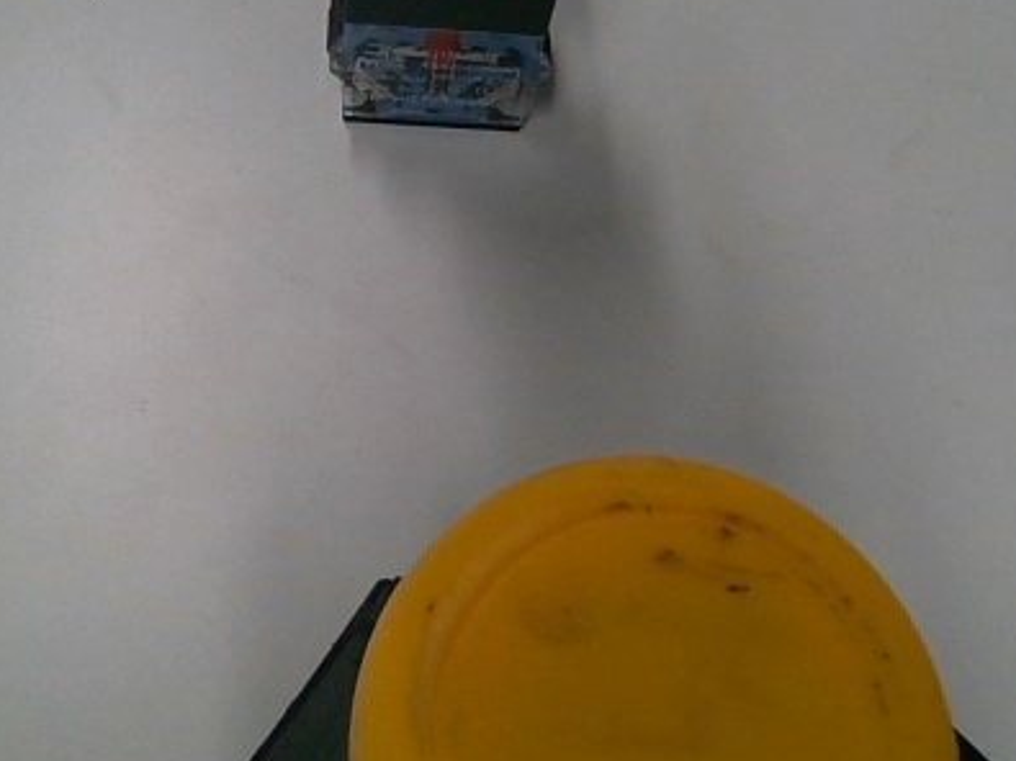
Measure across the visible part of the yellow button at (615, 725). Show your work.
Real size ≈ 3.9 cm
Opposite edges: (353, 725), (950, 725)
Apparent size = 950 − 353 = 597 px
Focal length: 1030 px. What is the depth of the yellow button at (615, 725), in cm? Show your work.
Distance from the camera = focal length × real size ÷ apparent size = 1030 × 3.9 ÷ 597 = 6.7 cm
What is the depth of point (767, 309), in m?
0.173
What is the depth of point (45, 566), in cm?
13.9
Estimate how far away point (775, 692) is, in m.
0.066
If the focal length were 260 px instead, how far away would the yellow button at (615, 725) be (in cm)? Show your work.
Distance from the camera = focal length × real size ÷ apparent size = 260 × 3.9 ÷ 597 = 1.7 cm
